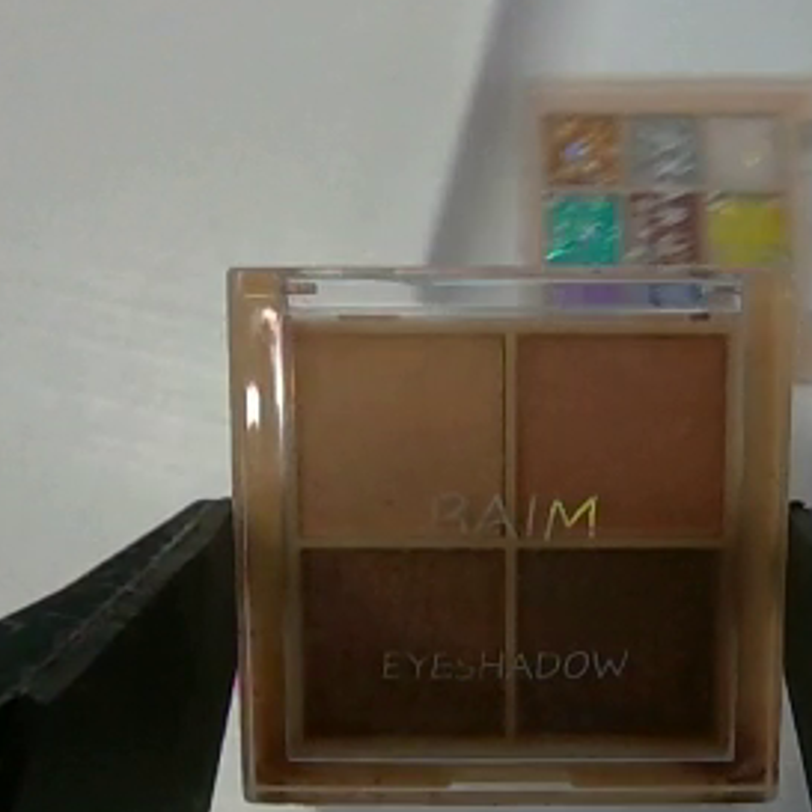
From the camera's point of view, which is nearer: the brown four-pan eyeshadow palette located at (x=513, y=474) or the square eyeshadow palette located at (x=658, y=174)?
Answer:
the brown four-pan eyeshadow palette
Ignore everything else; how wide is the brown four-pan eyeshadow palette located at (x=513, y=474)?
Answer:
approximately 63 millimetres
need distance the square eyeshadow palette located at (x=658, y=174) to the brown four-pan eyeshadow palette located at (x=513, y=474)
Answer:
approximately 149 millimetres
